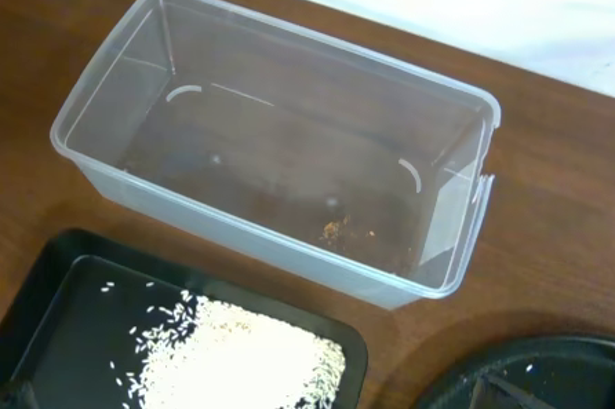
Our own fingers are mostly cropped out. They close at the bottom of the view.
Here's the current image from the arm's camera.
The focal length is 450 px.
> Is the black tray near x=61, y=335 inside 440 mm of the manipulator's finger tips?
Yes
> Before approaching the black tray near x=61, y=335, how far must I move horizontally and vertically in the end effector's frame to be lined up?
164 mm to the left, 159 mm down
